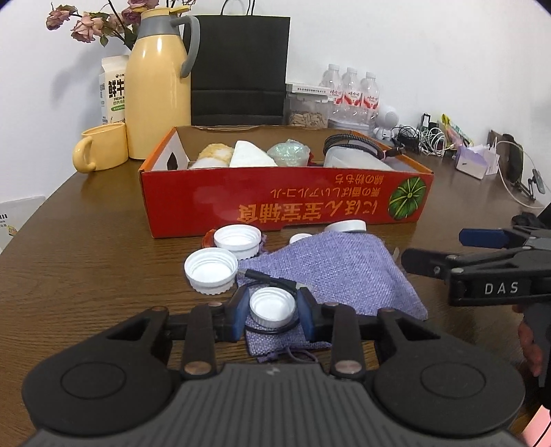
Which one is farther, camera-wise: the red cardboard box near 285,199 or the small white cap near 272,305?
Probably the red cardboard box.
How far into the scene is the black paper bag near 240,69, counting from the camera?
It's about 51.6 centimeters away.
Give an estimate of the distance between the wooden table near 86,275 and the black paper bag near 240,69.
They're about 54.2 centimeters apart.
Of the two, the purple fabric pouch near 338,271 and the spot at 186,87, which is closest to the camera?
Looks like the purple fabric pouch near 338,271.
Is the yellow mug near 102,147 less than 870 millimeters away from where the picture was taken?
Yes.
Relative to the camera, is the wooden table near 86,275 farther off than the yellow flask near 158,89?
No.
